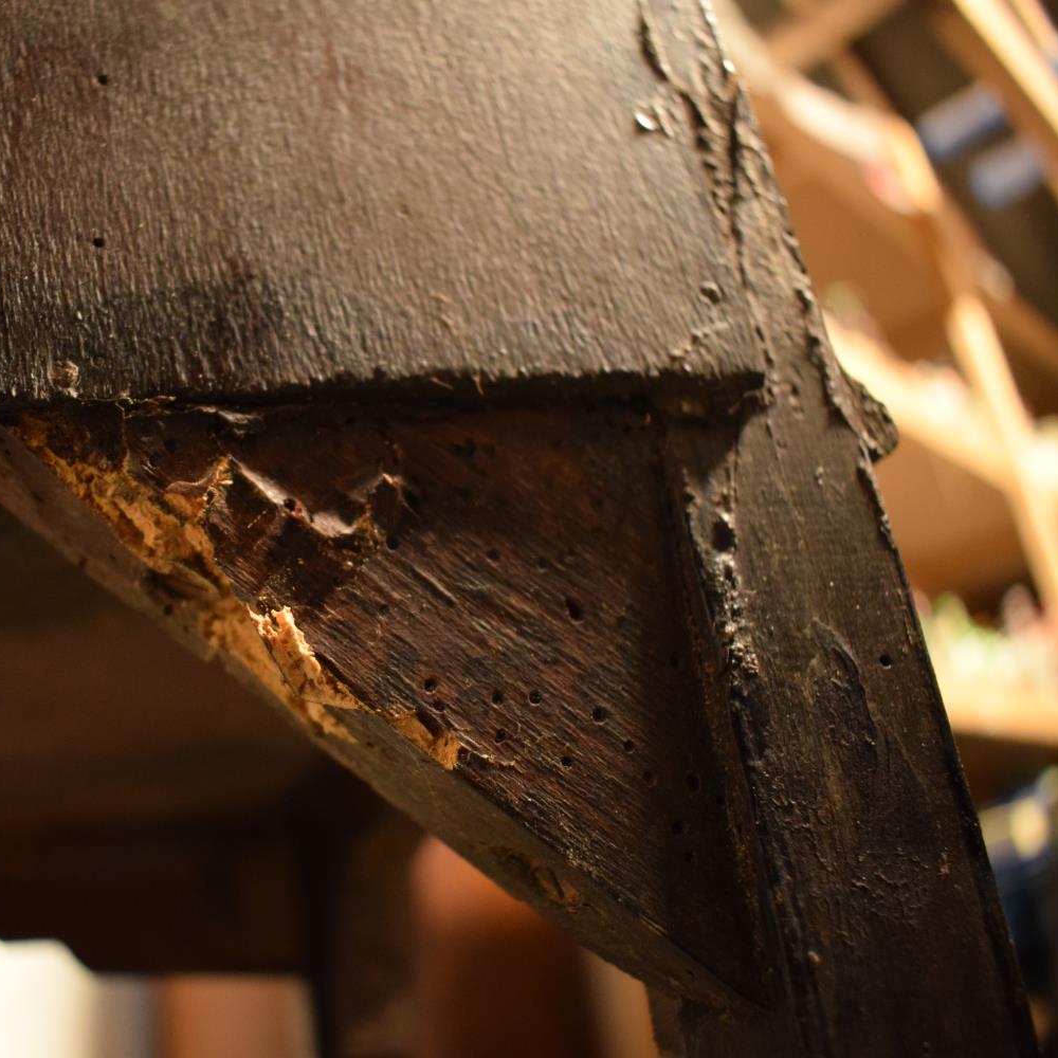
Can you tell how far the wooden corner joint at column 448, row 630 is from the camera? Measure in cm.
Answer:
approximately 17.0 centimetres
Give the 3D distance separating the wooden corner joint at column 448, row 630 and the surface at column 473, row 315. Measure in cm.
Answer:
approximately 4.0 centimetres
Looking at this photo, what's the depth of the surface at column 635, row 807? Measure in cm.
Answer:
approximately 16.9 centimetres
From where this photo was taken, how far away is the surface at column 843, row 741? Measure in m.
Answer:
approximately 0.173 metres
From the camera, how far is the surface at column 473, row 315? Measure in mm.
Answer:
approximately 175 millimetres
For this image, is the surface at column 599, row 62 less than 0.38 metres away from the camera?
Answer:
yes
